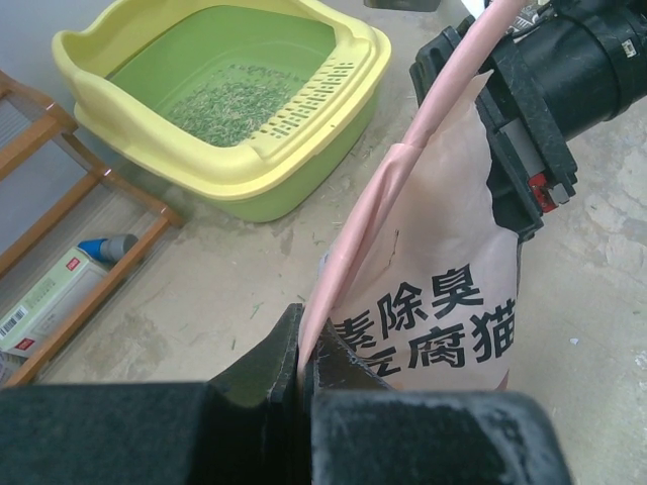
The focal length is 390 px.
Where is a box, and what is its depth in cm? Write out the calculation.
Position in the image: (36, 315)
Edge pixels: (31, 287), (63, 320)
Apparent size = √((63 − 31)² + (320 − 287)²) = 46 px
Real size ≈ 4.5 cm
Depth = focal length × real size / apparent size = 390 × 4.5 / 46 = 38.2 cm
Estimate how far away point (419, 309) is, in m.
0.161
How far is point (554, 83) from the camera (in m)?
0.176
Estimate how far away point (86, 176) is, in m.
0.530
